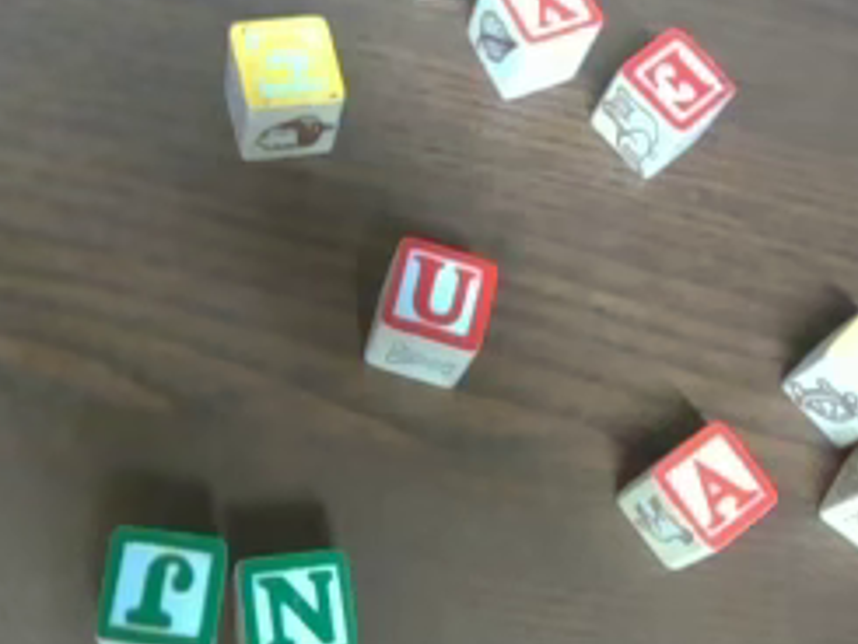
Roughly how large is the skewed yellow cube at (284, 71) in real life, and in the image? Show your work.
Real size ≈ 4.0 cm
Endpoints: (279, 18), (292, 154)
Size in pixels = √((292 - 279)² + (154 - 18)²) = 137 px
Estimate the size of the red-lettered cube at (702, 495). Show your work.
Real size ≈ 3.8 cm
Endpoints: (646, 538), (750, 460)
Size in pixels = √((750 - 646)² + (538 - 460)²) = 130 px
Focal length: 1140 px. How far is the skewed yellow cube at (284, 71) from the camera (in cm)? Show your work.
Depth = focal length · real size / size in pixels = 1140 · 4.0 / 137 = 33.3 cm
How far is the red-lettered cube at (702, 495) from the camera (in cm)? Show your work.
Depth = focal length · real size / size in pixels = 1140 · 3.8 / 130 = 33.3 cm
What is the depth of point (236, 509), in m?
0.334
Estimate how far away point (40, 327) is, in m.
0.336
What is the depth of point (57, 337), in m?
0.336
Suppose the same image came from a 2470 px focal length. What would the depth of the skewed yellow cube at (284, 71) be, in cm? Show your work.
Depth = focal length · real size / size in pixels = 2470 · 4.0 / 137 = 72.1 cm
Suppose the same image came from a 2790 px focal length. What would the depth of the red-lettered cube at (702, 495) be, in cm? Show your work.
Depth = focal length · real size / size in pixels = 2790 · 3.8 / 130 = 81.6 cm
